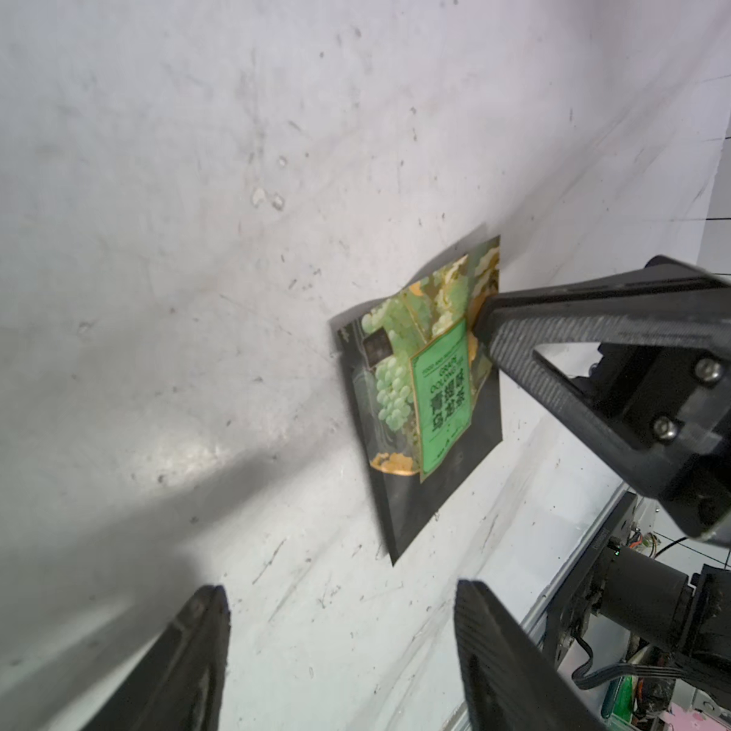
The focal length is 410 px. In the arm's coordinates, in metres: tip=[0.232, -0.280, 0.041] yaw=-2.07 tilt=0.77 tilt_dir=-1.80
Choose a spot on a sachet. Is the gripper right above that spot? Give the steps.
Sachet: pixel (415, 406)
Where the gripper would land: (270, 546)
Gap right in the image ≈ 0.056 m
Gap up in the image ≈ 0.025 m
Image right, in the arm's axes = (cos(yaw), sin(yaw)) = (cos(-2.07), sin(-2.07)) = (-0.479, -0.878)
Image up, in the arm's axes = (-sin(yaw), cos(yaw)) = (0.878, -0.479)
Move = gap right × image right + gap up × image up = 0.056 × (-0.479, -0.878) + 0.025 × (0.878, -0.479) = (-0.005, -0.061) m
Target = tip + move = (0.232, -0.280) + (-0.005, -0.061) = (0.227, -0.341) m
Distance to move = √((-0.005)² + (-0.061)²) = 0.061 m
Lined up (within 0.02 m)? 0.061 ≥ 0.02, so no
